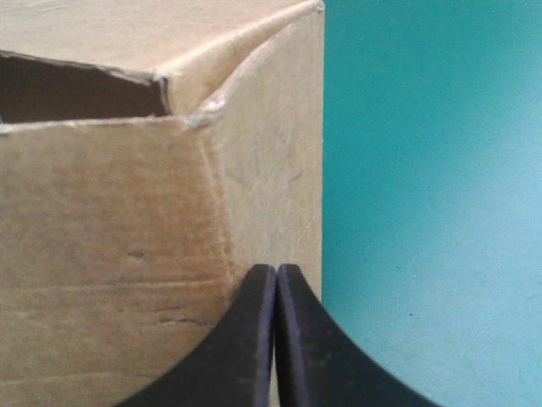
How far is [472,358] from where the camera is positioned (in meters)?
0.226

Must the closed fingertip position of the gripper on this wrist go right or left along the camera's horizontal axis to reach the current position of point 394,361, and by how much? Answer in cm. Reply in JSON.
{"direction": "right", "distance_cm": 6.7}

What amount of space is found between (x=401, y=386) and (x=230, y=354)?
0.029 meters

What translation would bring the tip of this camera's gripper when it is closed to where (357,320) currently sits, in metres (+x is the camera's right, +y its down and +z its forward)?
(0.051, 0.049, 0.128)

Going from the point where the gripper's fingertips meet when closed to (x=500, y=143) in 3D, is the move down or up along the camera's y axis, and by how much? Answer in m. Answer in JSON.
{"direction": "up", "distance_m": 0.061}

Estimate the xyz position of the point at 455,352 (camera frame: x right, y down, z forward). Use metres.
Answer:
(0.101, 0.092, 0.230)

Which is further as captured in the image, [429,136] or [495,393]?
[429,136]

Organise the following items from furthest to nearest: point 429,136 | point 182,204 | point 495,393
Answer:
point 429,136, point 495,393, point 182,204

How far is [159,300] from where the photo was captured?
10.4cm

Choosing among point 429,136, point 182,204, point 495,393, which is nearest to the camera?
point 182,204

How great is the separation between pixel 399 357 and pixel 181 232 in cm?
18.7

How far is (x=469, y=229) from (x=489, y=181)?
0.136 ft

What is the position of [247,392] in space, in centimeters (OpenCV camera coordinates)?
(-0.3, 3.1, 6.2)

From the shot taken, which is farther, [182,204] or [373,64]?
[373,64]

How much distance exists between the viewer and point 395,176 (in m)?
0.305

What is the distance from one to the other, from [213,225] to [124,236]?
21 mm

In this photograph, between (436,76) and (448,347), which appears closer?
(448,347)

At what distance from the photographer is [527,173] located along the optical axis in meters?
0.283

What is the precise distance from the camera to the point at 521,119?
31.0 centimetres

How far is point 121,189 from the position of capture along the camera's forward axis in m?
0.090

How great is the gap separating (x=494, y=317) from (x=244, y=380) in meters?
0.219

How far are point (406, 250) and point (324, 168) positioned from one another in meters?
0.089

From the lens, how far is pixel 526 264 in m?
0.249

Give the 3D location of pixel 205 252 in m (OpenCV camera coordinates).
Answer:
(-0.015, 0.016, 0.098)

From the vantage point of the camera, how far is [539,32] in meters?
0.359

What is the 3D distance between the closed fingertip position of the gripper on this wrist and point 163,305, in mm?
33

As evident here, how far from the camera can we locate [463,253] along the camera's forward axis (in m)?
0.261
